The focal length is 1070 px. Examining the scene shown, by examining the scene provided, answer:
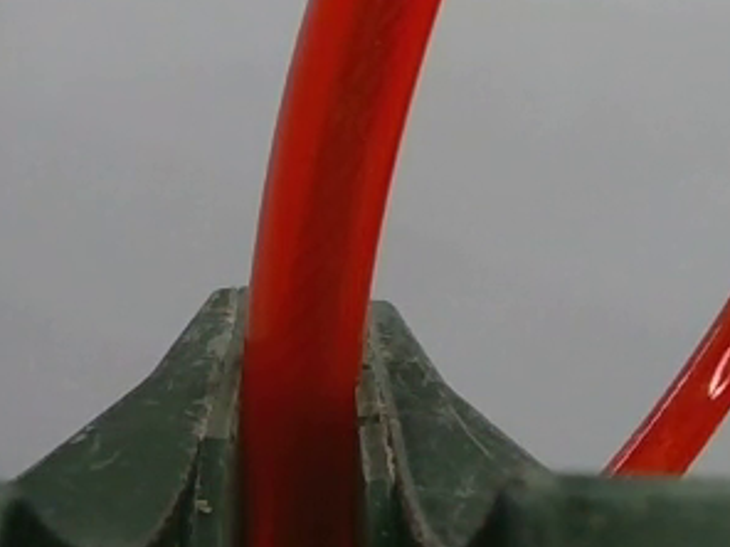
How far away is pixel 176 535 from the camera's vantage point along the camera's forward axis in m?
0.070

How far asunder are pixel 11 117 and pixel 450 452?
0.919 meters

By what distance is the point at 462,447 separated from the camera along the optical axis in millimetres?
91

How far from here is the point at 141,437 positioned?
0.092 meters

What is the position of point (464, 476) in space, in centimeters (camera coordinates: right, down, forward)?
(0.8, 1.6, 8.4)

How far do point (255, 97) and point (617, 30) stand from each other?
29.4cm

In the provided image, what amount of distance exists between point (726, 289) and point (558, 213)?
0.133 meters

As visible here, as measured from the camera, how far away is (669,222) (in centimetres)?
80.6

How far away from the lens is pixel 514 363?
0.846m

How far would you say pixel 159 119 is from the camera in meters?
0.899

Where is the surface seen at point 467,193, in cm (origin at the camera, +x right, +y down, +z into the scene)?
(7.9, -6.4, 84.1)

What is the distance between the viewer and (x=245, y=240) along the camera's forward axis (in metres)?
0.891

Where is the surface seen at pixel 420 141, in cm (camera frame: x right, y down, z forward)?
(4.3, -10.6, 84.6)

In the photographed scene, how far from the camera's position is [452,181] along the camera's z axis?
2.766 feet

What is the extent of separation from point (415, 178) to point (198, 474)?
0.772 meters

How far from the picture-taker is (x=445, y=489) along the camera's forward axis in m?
0.081
